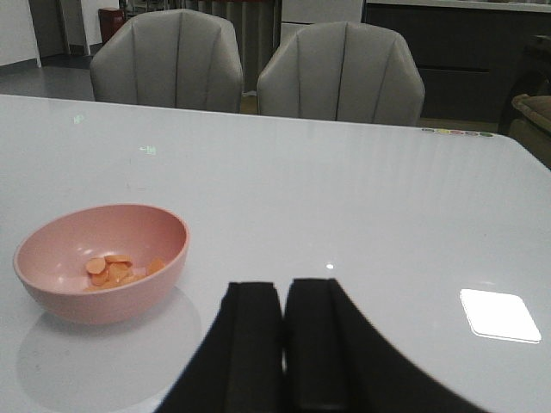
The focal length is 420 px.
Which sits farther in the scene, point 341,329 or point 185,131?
point 185,131

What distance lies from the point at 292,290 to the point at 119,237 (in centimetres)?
32.0

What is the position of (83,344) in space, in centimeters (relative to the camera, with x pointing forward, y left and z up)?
(32.5, 14.5, -11.3)

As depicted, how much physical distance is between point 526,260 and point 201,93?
1103 mm

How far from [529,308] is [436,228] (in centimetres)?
14.1

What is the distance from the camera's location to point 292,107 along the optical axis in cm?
126.6

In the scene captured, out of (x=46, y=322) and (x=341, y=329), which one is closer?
(x=341, y=329)

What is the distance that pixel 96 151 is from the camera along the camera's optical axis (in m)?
0.685

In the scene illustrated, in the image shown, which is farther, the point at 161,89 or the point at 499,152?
the point at 161,89

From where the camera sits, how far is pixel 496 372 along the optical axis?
0.318m

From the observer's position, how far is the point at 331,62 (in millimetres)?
1269

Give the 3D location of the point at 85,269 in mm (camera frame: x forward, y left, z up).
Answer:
(377, 165, -65)

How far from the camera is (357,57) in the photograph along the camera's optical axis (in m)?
1.249

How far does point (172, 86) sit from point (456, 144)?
940 millimetres

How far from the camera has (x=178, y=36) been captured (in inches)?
53.56

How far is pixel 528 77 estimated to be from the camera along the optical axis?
1812 millimetres

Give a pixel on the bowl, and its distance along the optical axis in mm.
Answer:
(104, 262), 380 mm

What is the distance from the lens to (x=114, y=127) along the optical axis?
79.4cm
